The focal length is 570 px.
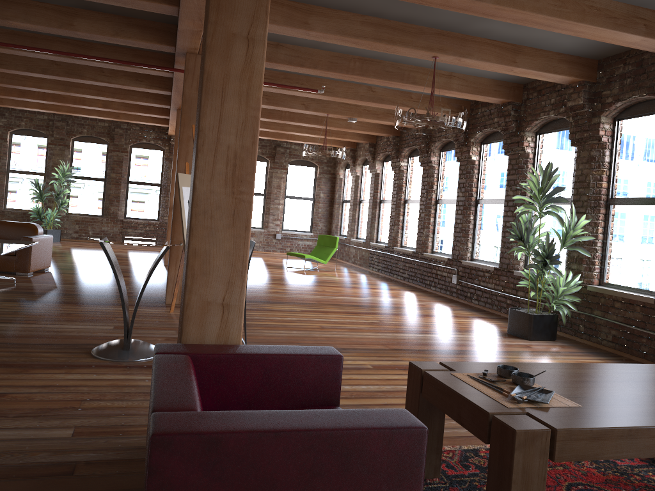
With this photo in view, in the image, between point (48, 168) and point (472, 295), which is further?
point (48, 168)

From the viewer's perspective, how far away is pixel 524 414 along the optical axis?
2.20 m

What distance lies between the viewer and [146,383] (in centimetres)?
385

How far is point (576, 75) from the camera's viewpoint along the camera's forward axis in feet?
22.1

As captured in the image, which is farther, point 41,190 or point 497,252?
point 41,190

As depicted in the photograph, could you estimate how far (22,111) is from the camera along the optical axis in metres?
14.7

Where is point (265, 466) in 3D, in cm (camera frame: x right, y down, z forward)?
(-18, 73, 167)

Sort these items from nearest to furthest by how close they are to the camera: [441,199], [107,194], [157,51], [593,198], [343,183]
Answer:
[593,198] < [157,51] < [441,199] < [107,194] < [343,183]

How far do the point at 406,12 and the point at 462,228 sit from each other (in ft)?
15.5

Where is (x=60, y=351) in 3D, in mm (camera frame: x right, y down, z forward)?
(-2100, 1043, 4456)

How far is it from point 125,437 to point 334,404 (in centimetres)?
116

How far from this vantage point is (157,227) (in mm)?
15714

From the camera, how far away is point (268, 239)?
54.5 feet

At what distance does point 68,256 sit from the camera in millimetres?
11361

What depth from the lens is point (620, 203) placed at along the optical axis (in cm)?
657

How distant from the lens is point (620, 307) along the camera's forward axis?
6.24 metres

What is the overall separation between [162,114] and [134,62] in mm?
5054

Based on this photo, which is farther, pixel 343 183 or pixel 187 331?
pixel 343 183

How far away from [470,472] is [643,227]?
4.53 m

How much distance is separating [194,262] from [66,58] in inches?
256

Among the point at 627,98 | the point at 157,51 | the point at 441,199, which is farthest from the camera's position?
the point at 441,199

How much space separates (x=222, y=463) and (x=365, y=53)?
6.44 meters

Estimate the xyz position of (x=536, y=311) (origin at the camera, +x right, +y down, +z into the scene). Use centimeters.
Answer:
(252, 111, 684)
